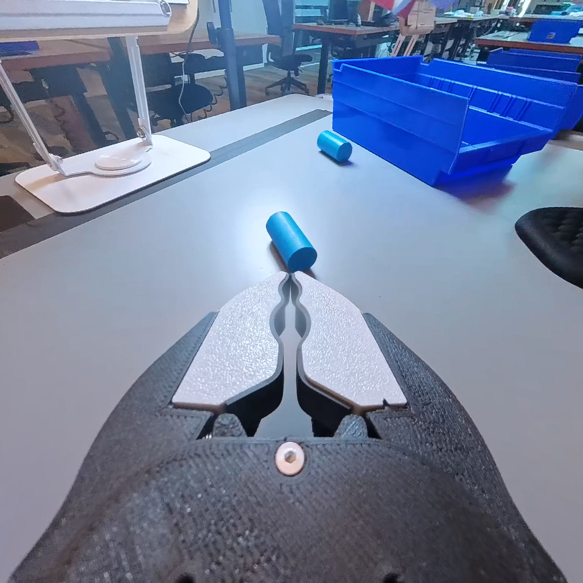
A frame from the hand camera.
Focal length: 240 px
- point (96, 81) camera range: 159.6 centimetres
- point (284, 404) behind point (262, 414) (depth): 8.2 centimetres
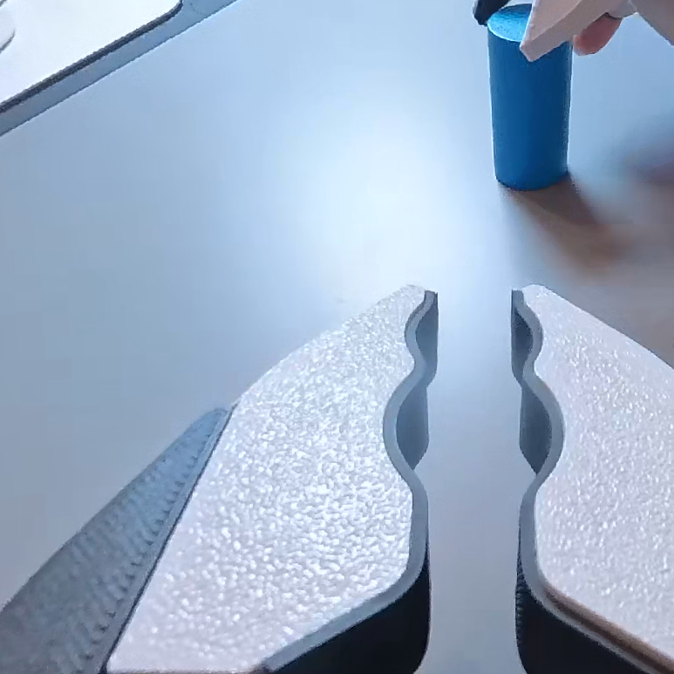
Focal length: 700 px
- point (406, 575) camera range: 7.2 centimetres
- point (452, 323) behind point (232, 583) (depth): 15.6 centimetres
